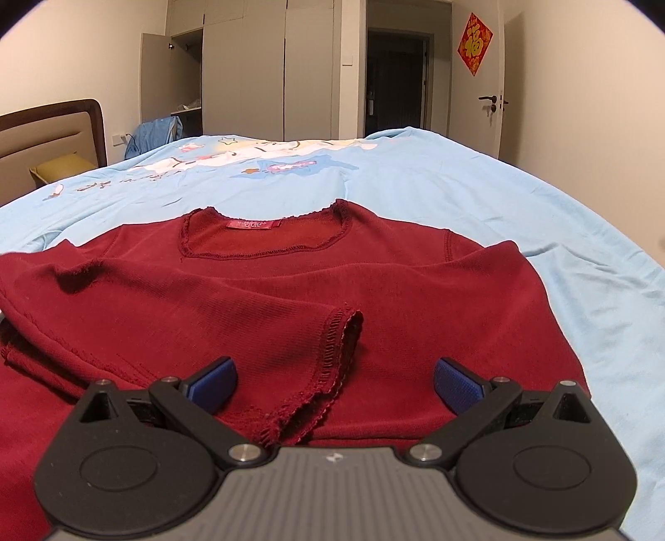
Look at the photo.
Euclidean distance the blue bedspread at (457,183) to the folded sleeve at (233,329): 0.47 m
the blue bedspread at (457,183) depth: 0.48 m
depth of the folded sleeve at (233,329): 0.15 m
